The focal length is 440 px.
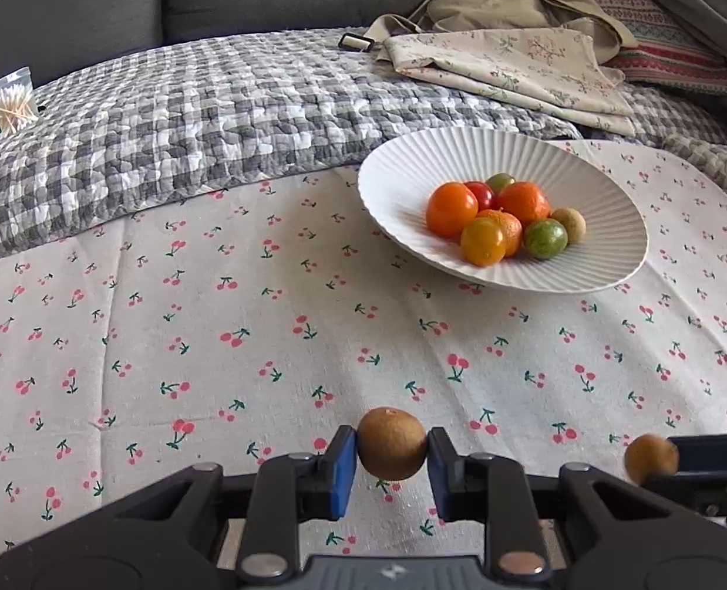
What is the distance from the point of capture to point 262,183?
0.366 metres

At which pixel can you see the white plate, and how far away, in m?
[604,268], 0.256 m

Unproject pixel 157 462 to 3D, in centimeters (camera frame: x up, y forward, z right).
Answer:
(-8.3, 19.4, -10.7)

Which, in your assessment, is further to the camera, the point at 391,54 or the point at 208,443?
the point at 391,54

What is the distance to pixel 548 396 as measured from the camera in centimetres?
22.2

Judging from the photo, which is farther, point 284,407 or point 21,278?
point 21,278

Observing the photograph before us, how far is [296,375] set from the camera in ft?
0.764

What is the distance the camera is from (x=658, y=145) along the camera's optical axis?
471 millimetres

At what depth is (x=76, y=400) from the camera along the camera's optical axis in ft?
0.711

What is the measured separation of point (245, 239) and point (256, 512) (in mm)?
265

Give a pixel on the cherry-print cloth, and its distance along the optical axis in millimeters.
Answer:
(281,321), 261 millimeters

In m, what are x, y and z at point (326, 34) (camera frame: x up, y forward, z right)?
(0.466, 0.680, -0.073)

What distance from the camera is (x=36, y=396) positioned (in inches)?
8.52

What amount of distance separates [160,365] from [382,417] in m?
0.161

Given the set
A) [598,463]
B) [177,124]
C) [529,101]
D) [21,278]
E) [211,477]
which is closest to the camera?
[211,477]

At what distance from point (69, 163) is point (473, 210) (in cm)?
35.4

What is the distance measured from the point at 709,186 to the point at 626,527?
0.499 m

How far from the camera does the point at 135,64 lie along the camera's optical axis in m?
0.582

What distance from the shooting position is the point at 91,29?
0.602m
